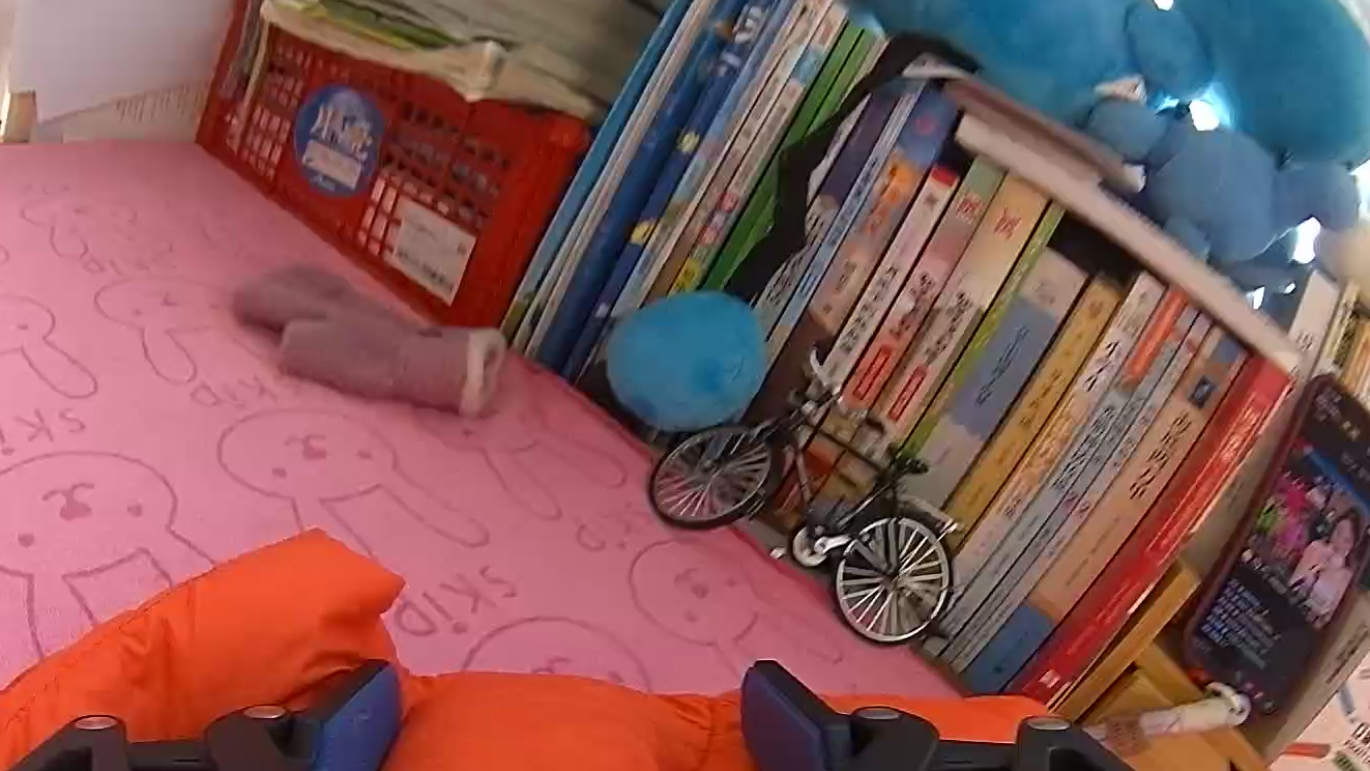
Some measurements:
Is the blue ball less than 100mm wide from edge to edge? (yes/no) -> Yes.
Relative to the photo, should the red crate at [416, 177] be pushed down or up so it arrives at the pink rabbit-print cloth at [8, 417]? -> Down.
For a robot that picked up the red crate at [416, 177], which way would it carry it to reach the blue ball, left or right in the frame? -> Right.
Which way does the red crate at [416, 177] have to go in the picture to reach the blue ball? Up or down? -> Down.
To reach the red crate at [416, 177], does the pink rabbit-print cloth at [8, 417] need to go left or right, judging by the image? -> Right.
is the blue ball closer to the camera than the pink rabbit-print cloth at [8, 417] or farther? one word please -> Farther.
